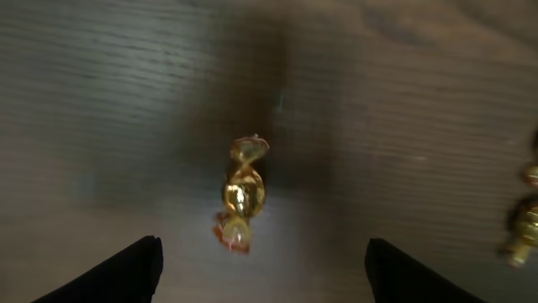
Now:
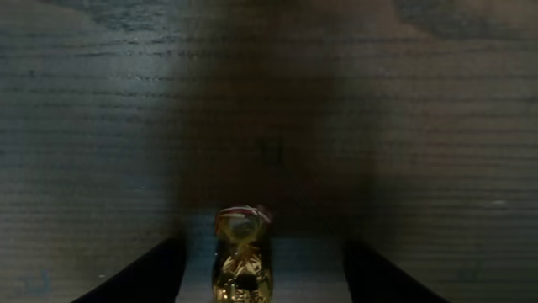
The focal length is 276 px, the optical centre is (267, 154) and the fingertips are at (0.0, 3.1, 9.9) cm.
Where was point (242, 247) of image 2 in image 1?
[246, 165]
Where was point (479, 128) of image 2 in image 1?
[409, 103]
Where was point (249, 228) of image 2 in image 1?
[254, 151]
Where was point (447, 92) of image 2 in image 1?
[390, 75]
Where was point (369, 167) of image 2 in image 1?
[337, 120]
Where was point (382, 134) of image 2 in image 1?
[347, 99]
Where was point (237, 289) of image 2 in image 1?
[241, 189]
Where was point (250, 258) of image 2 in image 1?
[251, 170]
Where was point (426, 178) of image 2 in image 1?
[375, 134]
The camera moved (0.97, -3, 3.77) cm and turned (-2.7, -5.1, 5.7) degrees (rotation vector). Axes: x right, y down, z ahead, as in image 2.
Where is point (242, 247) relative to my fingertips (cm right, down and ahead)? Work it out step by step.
In image 1: (246, 165)
Lens distortion: small
Corrected for the turn = (246, 165) rotated by (2.7, 5.1, -5.7) degrees = (271, 153)
Parallax in y = 153 - 247 = -94 px
Pixels from centre = 153 - 154 = -1 px
Depth = (focal length · move down - pixels from centre · move ahead) / parallax = (276 · (-3) - (-1) · 3.77) / (-94) = (-828 - (-3.77)) / (-94) = -824.23 / (-94) = 8.8 cm
Right of the camera = (x - centre x) · depth / focal length = (242 - 267) · 8.8 / 276 = -0.8 cm
Down from the camera = (y - centre y) · depth / focal length = (247 - 154) · 8.8 / 276 = 3.0 cm
From the fingertips = (right, down, depth) - fingertips = (-0.8, 3.0, 8.8) - (0.0, 3.1, 9.9) = (-0.8, -0.1, -1.1) cm
Between the fingers? yes
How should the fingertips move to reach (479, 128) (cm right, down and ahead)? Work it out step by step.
In image 1: (409, 103)
Lens distortion: small
Corrected for the turn = (409, 103) rotated by (2.7, 5.1, -5.7) degrees = (437, 70)
Parallax in y = 70 - 128 = -58 px
Pixels from centre = 70 - 154 = -84 px
Depth = (focal length · move down - pixels from centre · move ahead) / parallax = (276 · (-3) - (-84) · 3.77) / (-58) = (-828 - (-316.68)) / (-58) = -511.32 / (-58) = 8.8 cm
Right of the camera = (x - centre x) · depth / focal length = (479 - 267) · 8.8 / 276 = 6.8 cm
Down from the camera = (y - centre y) · depth / focal length = (128 - 154) · 8.8 / 276 = -0.8 cm
From the fingertips = (right, down, depth) - fingertips = (6.8, -0.8, 8.8) - (0.0, 3.1, 9.9) = (6.8, -3.9, -1.1) cm
Between the fingers? no
